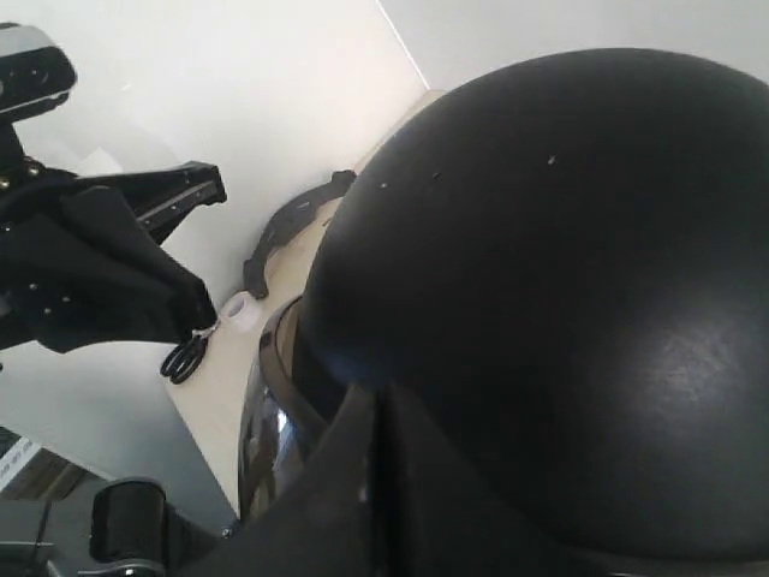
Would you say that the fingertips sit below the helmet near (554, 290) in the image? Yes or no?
Yes
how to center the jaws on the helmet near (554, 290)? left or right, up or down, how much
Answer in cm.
right 5 and up 1
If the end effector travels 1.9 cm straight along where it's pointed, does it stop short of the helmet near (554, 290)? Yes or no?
Yes
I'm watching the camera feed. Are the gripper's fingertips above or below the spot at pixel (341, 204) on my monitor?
Below
